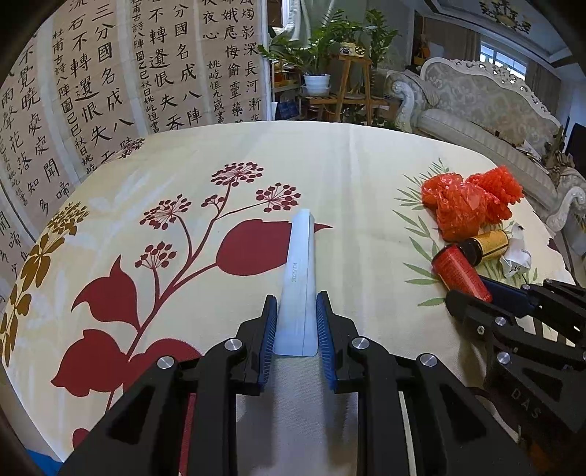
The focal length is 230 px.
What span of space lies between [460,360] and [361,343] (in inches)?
3.47

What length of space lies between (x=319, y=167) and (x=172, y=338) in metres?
0.216

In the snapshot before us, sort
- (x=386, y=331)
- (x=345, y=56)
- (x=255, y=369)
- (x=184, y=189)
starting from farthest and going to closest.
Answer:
(x=345, y=56), (x=184, y=189), (x=386, y=331), (x=255, y=369)

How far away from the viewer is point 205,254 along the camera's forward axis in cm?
15.6

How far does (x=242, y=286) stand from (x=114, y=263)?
0.411ft

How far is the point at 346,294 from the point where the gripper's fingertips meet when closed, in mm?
32

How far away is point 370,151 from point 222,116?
85.9 cm

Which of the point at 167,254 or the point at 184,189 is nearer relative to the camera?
the point at 167,254

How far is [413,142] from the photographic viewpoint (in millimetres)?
314

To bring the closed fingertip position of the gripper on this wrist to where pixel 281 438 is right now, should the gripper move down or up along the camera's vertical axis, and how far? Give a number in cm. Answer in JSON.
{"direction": "down", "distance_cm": 5.9}

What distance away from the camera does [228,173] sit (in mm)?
233

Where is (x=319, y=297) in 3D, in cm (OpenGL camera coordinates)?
(1.3, -2.8, -11.9)

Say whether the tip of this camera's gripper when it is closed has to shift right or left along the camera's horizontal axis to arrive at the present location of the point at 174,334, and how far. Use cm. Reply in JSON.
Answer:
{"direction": "left", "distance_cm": 7.3}

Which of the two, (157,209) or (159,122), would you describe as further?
(159,122)

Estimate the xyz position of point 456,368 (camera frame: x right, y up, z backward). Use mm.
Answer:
(97, -74, -96)

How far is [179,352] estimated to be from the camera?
4.22 inches

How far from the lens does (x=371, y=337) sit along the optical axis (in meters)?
0.115

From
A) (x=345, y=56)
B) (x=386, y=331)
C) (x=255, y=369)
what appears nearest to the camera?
(x=255, y=369)

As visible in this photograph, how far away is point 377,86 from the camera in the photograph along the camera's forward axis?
109.5 cm

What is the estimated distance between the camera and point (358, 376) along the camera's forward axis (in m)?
0.065

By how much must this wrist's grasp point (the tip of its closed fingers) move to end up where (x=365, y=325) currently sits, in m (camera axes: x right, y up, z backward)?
(0.040, -0.011, 0.010)

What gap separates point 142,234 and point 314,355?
0.175 meters

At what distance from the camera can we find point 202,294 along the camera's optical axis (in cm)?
13.4

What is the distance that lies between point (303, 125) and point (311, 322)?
1.084ft

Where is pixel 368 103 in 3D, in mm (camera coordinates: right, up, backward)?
(442, 879, -1130)

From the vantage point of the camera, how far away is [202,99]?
0.737 metres

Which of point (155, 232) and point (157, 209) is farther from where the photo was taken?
point (157, 209)
